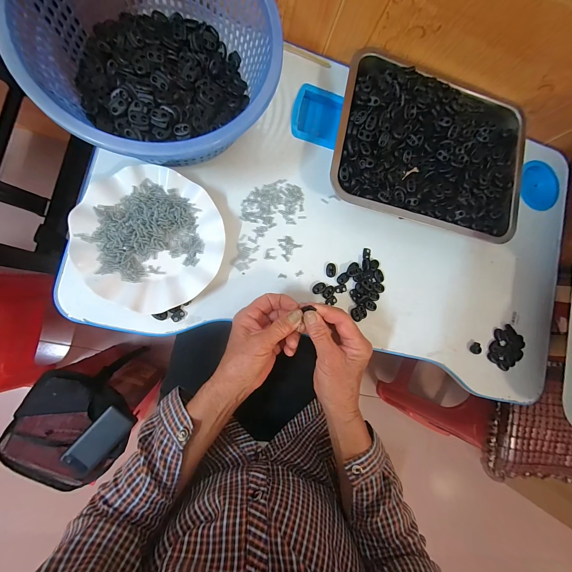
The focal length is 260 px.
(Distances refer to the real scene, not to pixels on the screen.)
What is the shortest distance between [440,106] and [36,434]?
100.9cm

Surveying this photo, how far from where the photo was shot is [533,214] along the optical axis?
514 millimetres

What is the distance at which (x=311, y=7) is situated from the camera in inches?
14.06

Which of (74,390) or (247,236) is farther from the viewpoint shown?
(74,390)

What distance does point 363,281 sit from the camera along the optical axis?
1.332 ft

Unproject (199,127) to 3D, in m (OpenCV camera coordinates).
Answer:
(-0.103, -0.189, 0.307)

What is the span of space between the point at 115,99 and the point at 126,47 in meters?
0.107

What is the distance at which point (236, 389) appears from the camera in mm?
297

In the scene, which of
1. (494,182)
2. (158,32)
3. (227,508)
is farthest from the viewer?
(494,182)

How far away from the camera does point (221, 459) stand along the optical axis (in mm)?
369

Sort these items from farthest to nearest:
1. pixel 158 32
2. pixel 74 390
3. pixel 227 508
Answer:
1. pixel 74 390
2. pixel 158 32
3. pixel 227 508

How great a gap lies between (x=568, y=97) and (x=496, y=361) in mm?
435

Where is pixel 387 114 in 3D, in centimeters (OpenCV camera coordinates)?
(14.8, -25.3, 38.6)

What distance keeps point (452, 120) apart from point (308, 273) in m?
0.330

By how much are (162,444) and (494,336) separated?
0.535 metres

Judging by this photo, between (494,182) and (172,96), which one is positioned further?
(494,182)

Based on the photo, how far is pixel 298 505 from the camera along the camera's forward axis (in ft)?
0.999

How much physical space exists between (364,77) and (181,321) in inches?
17.55

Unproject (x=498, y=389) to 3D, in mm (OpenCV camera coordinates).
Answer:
(364, 178, 459)

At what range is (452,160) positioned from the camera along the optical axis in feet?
1.387

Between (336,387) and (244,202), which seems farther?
(244,202)

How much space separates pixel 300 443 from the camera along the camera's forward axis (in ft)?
1.301

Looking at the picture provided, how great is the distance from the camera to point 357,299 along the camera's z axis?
408 mm
